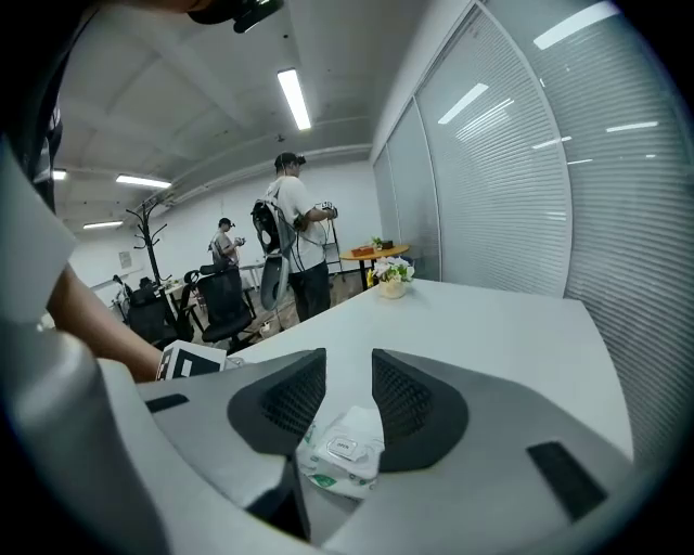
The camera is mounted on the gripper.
The flower pot at <390, 276> and the point at <396, 156> differ in depth, and the closer of them is the flower pot at <390, 276>.
As for the point at <351, 395> and the point at <411, 283>, the farther away is the point at <411, 283>.
The flower pot at <390, 276> lies at a distance from the point at <490, 310> of about 42.9 centimetres.
Out of the point at <442, 179> and the point at <483, 320>, the one further from the camera is the point at <442, 179>.
In camera coordinates, the point at <490, 310> has a depth of 49.1 centimetres.
The depth at the point at <375, 139> is 264.1 centimetres.
